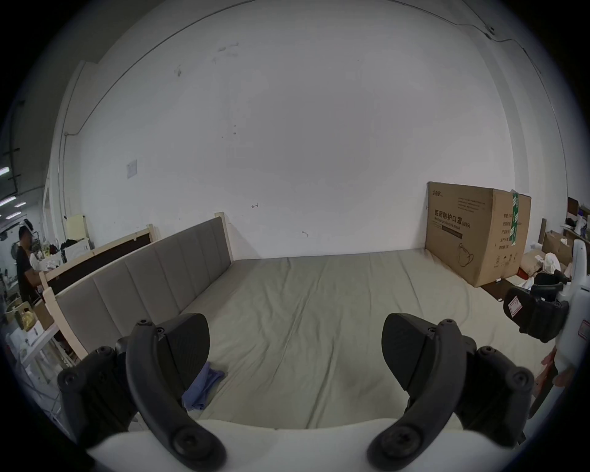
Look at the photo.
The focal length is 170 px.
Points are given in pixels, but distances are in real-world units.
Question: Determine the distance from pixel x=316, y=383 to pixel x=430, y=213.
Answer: Roughly 49.6 inches.

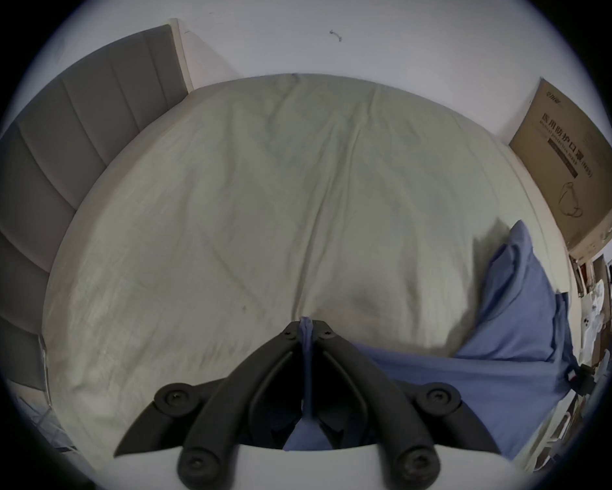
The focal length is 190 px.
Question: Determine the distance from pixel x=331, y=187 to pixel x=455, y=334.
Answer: Roughly 7.3 inches.

